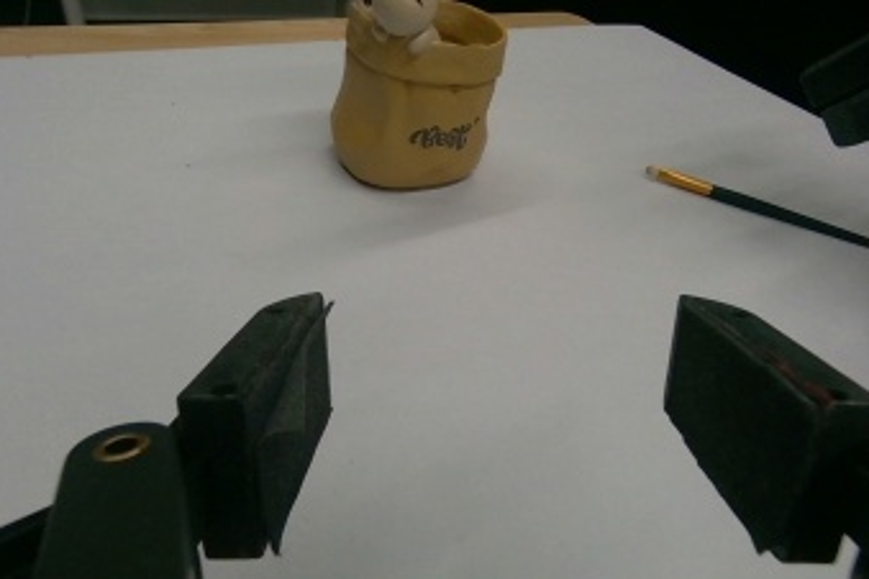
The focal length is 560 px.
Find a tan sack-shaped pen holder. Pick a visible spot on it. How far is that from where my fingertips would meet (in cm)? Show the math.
Where the fingertips would meet: pixel (494, 344), depth ≈ 11.4 cm
Tan sack-shaped pen holder: pixel (413, 98), depth ≈ 26.2 cm
Forward = object depth − fingertip depth = 26.2 − 11.4 = 14.8 cm
Right of the fingertips ≈ -2.5 cm
Down from the fingertips ≈ -10.6 cm
Straight-line distance = √(forward² + right² + down²) = √(14.8² + (-2.5)² + (-10.6)²) = 18.4 cm
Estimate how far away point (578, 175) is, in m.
0.352
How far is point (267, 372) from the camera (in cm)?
7.3
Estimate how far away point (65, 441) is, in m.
0.166
